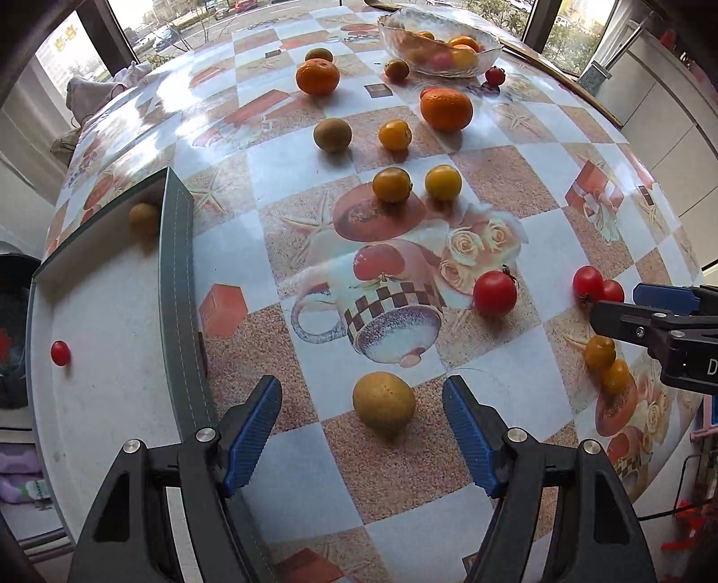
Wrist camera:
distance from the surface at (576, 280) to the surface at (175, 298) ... 22.4 centimetres
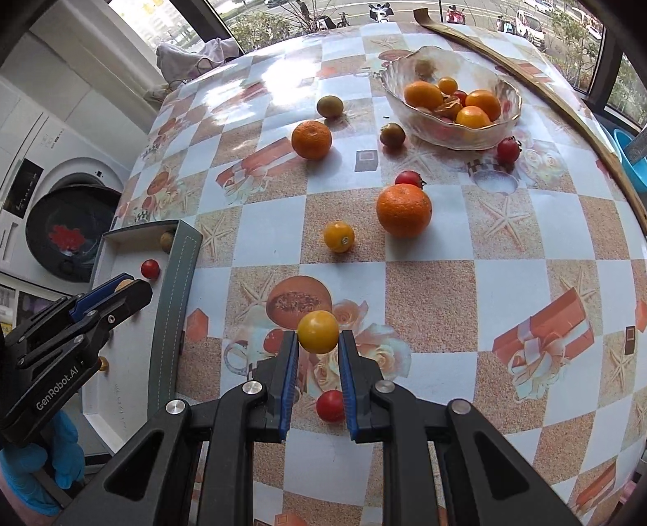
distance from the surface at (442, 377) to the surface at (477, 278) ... 7.2 centimetres
